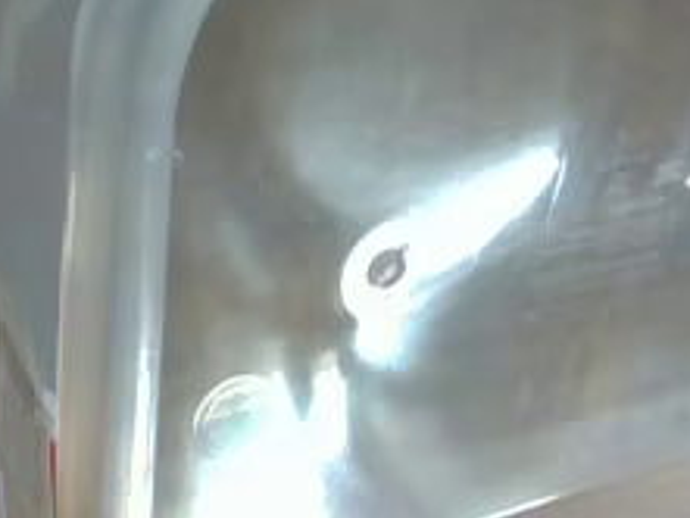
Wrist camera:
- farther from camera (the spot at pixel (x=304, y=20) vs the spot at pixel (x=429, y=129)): the spot at pixel (x=429, y=129)
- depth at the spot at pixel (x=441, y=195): 222 millimeters
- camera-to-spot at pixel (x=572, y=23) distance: 215 millimeters
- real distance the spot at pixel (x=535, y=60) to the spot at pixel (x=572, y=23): 10 millimeters
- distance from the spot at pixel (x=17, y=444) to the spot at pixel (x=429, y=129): 104 millimeters
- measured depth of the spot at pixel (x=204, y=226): 194 millimeters
